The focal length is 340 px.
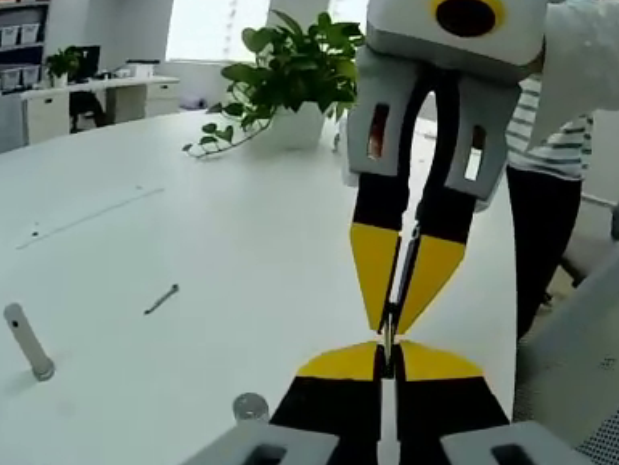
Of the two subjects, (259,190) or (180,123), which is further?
(180,123)

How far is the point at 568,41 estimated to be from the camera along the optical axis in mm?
148

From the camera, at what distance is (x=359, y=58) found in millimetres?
145

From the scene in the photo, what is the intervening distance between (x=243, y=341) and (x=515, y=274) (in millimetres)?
358

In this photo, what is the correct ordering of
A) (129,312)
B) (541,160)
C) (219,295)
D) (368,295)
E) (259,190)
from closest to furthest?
(368,295)
(129,312)
(219,295)
(259,190)
(541,160)

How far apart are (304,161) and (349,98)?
0.676 ft

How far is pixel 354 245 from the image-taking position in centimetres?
14.3

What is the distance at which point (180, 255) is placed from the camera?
396mm

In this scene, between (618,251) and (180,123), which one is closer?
(618,251)

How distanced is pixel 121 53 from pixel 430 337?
18.131 feet

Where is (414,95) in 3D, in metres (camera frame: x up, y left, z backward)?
(0.063, -0.047, -0.142)

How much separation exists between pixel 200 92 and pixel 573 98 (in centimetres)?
376.7

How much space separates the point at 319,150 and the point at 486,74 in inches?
30.30

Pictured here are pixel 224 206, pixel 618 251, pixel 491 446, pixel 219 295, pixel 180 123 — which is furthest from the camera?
pixel 180 123

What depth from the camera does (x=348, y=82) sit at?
31.56 inches

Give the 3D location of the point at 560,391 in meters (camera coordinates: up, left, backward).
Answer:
(-0.150, -0.206, -0.213)

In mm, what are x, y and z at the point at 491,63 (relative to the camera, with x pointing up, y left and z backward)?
(74, -77, -119)

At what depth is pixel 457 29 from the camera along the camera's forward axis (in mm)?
102

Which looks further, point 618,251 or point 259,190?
point 259,190

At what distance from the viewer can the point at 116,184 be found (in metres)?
0.558

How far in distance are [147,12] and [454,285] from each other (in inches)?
197.09

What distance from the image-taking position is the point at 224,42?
9.993 feet

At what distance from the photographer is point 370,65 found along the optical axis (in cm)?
14.3
